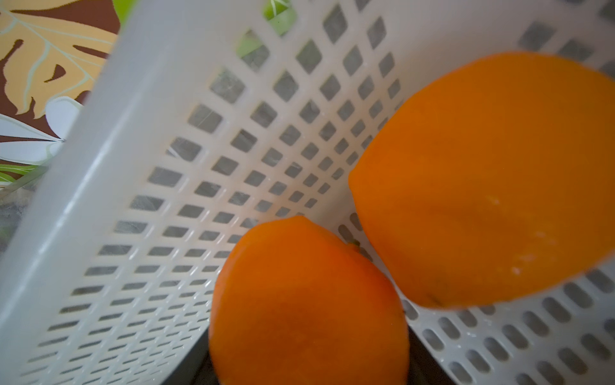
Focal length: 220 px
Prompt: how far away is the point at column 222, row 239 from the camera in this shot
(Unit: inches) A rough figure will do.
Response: Estimated at 4in.

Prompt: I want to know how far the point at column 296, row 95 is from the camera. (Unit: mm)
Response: Looks like 68mm.

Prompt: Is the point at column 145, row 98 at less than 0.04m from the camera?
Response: No

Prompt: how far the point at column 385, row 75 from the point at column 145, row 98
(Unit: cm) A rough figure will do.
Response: 8cm

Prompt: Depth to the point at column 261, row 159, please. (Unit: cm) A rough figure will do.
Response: That's 8cm.

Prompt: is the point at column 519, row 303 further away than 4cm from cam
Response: Yes

